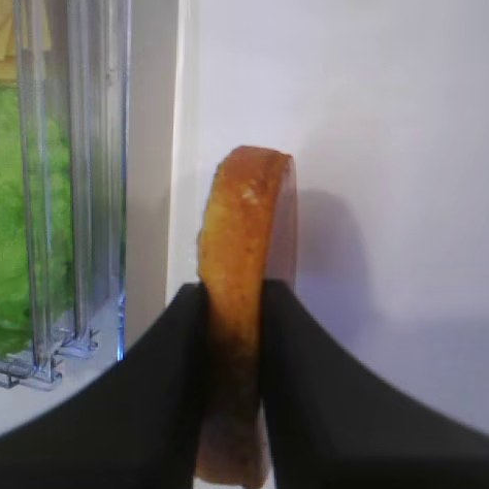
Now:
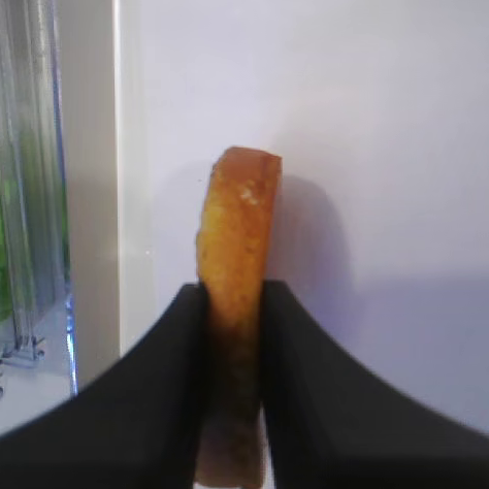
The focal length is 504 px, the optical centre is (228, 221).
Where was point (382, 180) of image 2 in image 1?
[424, 196]
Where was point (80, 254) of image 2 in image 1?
[134, 255]
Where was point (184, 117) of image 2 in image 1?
[238, 131]
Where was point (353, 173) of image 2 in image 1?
[396, 189]
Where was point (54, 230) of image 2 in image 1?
[112, 231]
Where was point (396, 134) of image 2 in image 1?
[440, 153]
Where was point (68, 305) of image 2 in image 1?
[120, 303]
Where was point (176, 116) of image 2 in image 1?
[231, 130]
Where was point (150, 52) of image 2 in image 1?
[210, 71]
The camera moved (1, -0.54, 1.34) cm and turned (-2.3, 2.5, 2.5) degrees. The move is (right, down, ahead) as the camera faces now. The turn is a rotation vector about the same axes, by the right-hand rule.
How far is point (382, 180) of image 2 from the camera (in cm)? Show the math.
In image 1: (424, 196)
Lens distortion: small
With the camera's turn undone = (424, 196) rotated by (2.3, -2.5, -2.5) degrees = (398, 168)
Disparity in x = 398 - 382 = 16 px
Pixels from centre = 398 - 228 = 170 px
Depth = (focal length * move right - pixels from centre * move ahead) / disparity = (504 * 1 - 170 * 1.34) / 16 = (504 - 227.8) / 16 = 276.2 / 16 = 17.3 cm
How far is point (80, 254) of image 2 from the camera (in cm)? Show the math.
In image 1: (134, 255)
Lens distortion: small
With the camera's turn undone = (134, 255) rotated by (2.3, -2.5, -2.5) degrees = (112, 240)
Disparity in x = 112 - 80 = 32 px
Pixels from centre = 112 - 228 = -116 px
Depth = (focal length * move right - pixels from centre * move ahead) / disparity = (504 * 1 - (-116) * 1.34) / 32 = (504 - (-155.44)) / 32 = 659.44 / 32 = 20.6 cm
